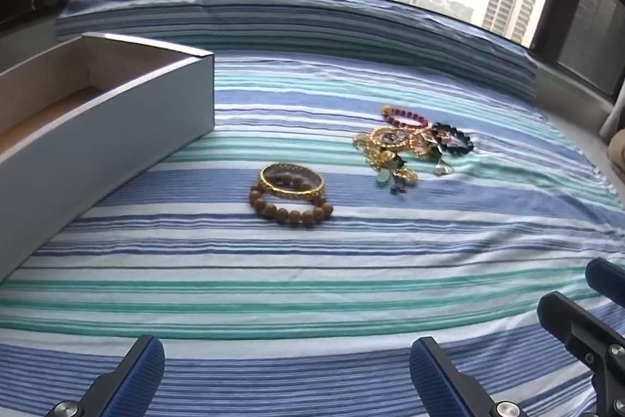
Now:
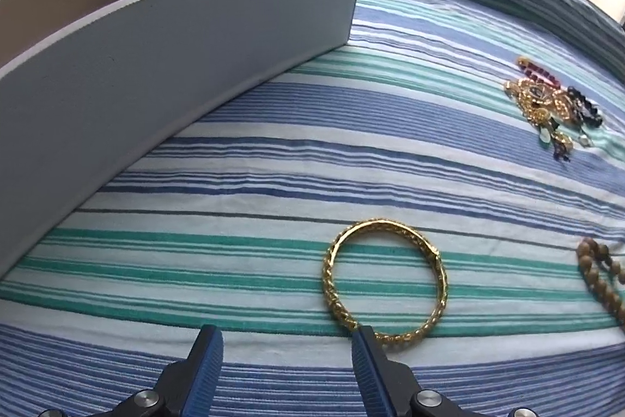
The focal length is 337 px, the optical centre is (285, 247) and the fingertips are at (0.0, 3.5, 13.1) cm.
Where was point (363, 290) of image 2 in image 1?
[180, 310]
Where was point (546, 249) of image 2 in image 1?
[357, 271]
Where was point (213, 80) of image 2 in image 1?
[101, 178]
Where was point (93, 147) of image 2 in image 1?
[26, 227]
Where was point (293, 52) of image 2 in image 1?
[164, 146]
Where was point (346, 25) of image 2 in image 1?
[208, 118]
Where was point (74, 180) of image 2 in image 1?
[15, 248]
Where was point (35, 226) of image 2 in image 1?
out of view
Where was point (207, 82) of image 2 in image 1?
[96, 179]
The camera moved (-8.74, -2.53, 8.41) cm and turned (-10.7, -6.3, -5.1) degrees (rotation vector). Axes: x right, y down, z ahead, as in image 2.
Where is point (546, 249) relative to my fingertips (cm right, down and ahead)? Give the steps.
Same point in image 1: (357, 271)
Lens distortion: too large to triangulate
Depth ≈ 17.4 cm
Right of the camera ≈ 17.4 cm
Down from the camera ≈ 0.2 cm
From the fingertips = (right, down, depth) - fingertips = (17.4, 0.2, 17.4) - (0.0, 3.5, 13.1) = (17.4, -3.3, 4.3) cm
If I closed now, would that point be between the fingertips? no
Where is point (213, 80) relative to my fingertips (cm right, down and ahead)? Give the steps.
Same point in image 1: (101, 178)
Lens distortion: too large to triangulate
Depth ≈ 19.1 cm
Right of the camera ≈ -4.5 cm
Down from the camera ≈ -10.5 cm
From the fingertips = (right, down, depth) - fingertips = (-4.5, -10.5, 19.1) - (0.0, 3.5, 13.1) = (-4.5, -14.0, 6.0) cm
If I closed now, would that point be between the fingertips? no
